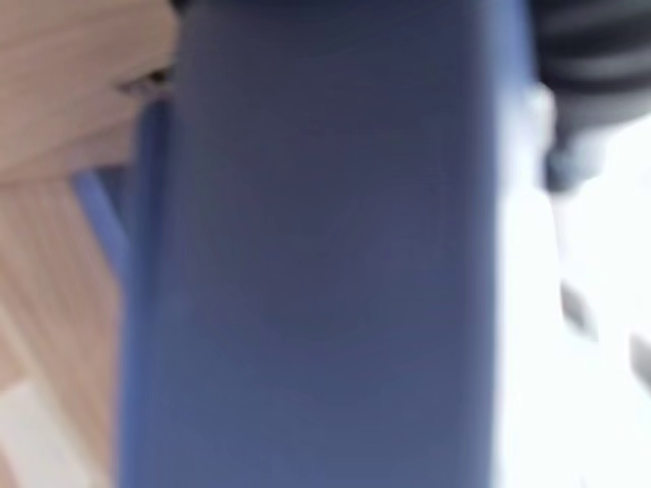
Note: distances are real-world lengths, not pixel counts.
1. For the log: distance between point (239, 185) and point (319, 283)?
about 2.5 cm
2. Need depth of point (255, 214) from the camera.
about 6.1 cm
3. camera to point (239, 185) distance pls
about 6.2 cm
